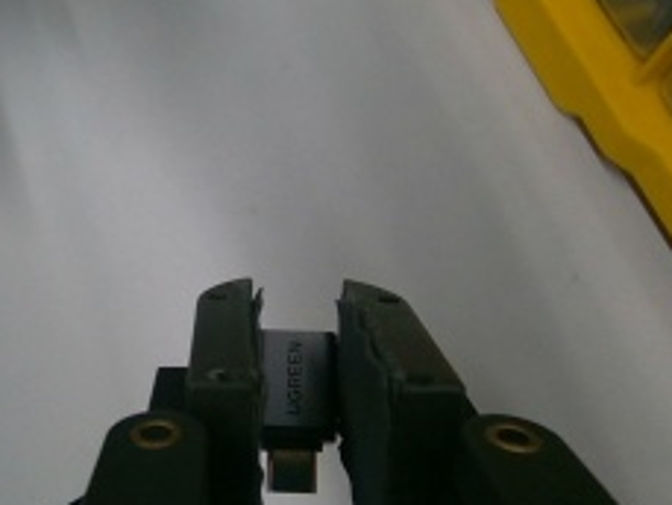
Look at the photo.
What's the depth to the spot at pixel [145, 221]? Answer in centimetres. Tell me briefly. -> Depth: 21.1 centimetres.
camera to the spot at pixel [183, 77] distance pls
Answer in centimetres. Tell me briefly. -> The spot at pixel [183, 77] sits about 23.3 centimetres away.
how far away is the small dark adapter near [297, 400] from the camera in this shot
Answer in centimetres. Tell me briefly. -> It's 8.7 centimetres away.
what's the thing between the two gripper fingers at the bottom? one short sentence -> It's a small grey UGREEN-branded adapter with a metal plug on one end.
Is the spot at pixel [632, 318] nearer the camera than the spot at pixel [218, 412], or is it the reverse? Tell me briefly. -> The closer one is the spot at pixel [218, 412].
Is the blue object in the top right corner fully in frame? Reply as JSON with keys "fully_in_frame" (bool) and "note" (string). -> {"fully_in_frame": false, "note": "The object in the top right corner is yellow, not blue, and it's cut off by the image edge."}
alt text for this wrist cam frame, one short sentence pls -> A dark two-finger gripper over a pale surface, with a yellow object partly in view.
